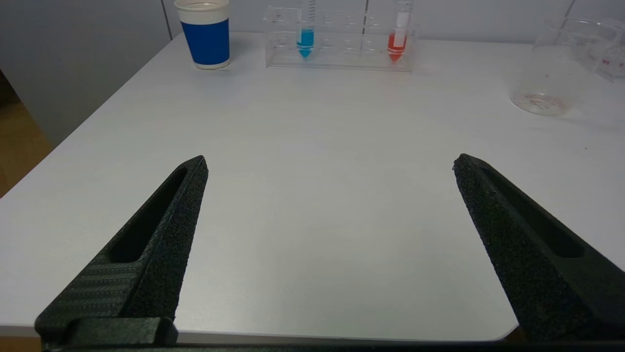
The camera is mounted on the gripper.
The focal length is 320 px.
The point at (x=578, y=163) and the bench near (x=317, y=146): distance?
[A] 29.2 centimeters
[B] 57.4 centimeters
A
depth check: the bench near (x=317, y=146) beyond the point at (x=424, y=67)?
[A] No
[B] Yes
A
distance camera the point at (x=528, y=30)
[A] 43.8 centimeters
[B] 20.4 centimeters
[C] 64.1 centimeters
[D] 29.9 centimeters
C
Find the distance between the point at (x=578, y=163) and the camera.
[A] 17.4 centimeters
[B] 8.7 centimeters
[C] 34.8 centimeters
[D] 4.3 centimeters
C
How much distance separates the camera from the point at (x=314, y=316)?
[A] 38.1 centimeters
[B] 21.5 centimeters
B
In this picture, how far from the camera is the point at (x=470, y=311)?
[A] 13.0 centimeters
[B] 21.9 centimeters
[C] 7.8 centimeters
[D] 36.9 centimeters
B
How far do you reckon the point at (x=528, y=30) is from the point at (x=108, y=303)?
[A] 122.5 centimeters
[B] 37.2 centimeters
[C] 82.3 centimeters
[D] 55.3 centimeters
C
